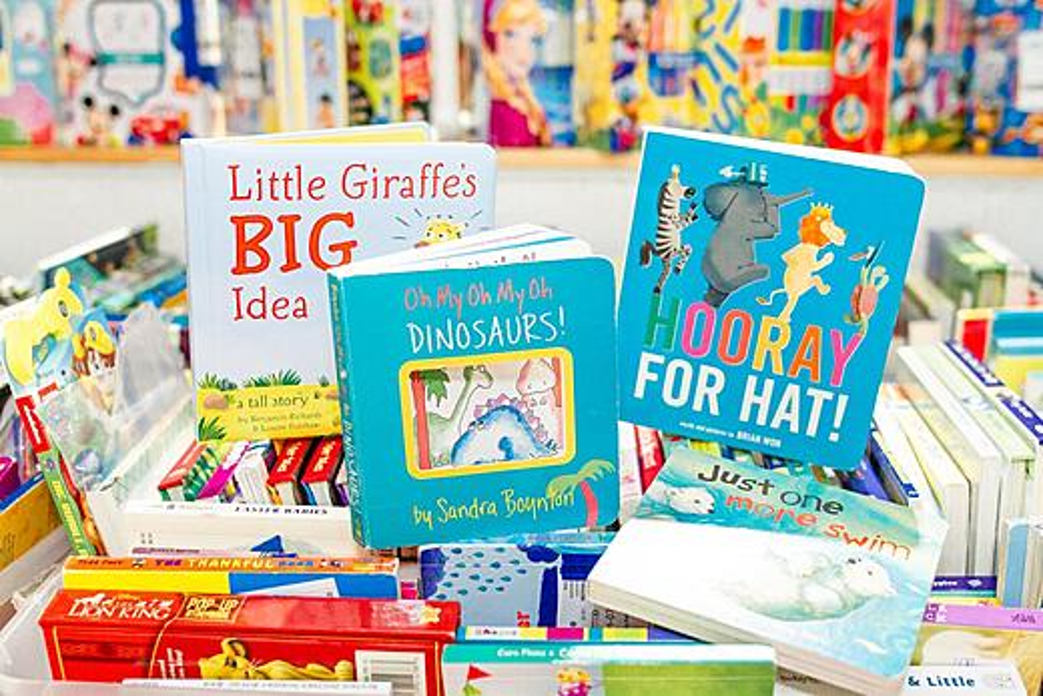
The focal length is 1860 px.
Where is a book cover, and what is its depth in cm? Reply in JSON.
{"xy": [245, 638], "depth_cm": 92.3}
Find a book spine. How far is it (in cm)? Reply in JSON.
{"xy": [348, 414], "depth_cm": 98.7}
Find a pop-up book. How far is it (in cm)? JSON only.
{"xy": [478, 392], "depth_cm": 100.6}
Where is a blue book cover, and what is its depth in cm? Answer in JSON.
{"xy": [761, 293], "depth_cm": 105.7}
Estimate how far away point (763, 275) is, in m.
1.05
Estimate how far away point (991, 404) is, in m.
1.09
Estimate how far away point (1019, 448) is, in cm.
102.7
